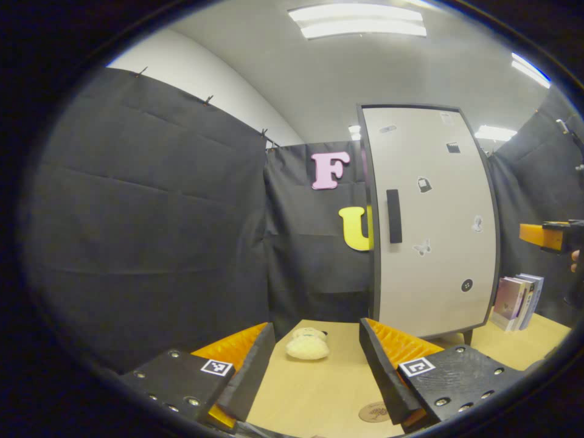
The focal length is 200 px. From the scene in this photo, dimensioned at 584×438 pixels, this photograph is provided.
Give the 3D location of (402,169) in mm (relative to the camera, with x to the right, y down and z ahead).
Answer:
(324, -170, 493)

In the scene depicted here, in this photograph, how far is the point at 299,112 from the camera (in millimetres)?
3135

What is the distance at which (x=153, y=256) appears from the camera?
0.666 m

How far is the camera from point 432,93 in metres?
1.657

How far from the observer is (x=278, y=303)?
1.182 m

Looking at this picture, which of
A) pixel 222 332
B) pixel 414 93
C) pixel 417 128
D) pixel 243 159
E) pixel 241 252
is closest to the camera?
pixel 417 128

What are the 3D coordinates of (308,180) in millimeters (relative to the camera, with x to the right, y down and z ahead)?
(124, -334, 1446)

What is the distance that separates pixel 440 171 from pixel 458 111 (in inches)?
13.69

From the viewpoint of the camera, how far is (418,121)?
19.35 inches

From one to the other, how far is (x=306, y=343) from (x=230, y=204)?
939 millimetres

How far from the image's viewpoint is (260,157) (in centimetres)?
151.8

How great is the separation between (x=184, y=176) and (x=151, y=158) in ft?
0.729

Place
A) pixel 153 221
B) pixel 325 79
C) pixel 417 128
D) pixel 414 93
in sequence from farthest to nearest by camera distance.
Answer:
pixel 325 79
pixel 414 93
pixel 153 221
pixel 417 128

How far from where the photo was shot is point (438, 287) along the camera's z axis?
0.399m

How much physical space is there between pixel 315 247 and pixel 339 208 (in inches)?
13.75

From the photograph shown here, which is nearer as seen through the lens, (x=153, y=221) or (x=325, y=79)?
(x=153, y=221)

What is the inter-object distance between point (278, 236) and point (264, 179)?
0.539m

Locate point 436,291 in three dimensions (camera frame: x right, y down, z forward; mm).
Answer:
(399, 233, 400)

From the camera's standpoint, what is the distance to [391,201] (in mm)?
483

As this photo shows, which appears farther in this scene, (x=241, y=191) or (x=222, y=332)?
(x=241, y=191)

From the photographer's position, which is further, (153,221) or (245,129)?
(245,129)

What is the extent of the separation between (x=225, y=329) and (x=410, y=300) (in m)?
0.919

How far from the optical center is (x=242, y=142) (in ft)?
4.496
